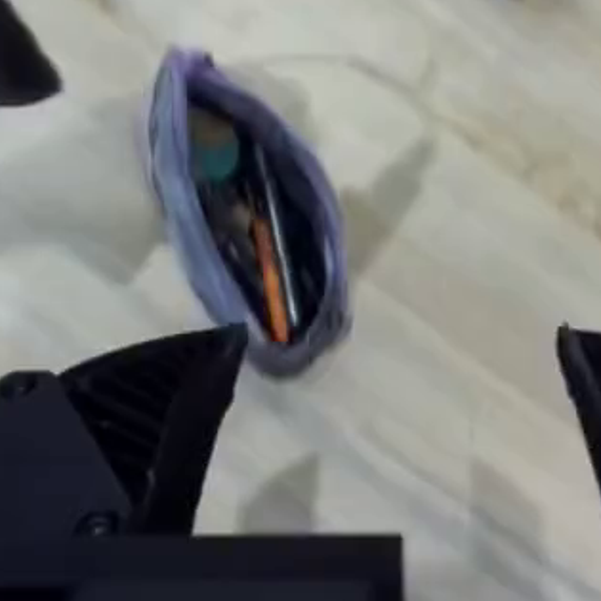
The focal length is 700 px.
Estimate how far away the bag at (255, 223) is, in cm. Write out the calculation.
Real span ≈ 21.3 cm
Opposite edges: (170, 53), (320, 353)
Span in the image = √((320 − 170)² + (353 − 53)²) = 335 px
Distance = focal length × real span / span in the image = 700 × 21.3 / 335 = 44.5 cm
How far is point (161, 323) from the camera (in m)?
0.47
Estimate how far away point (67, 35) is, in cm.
52.1
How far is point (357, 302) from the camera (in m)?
0.50
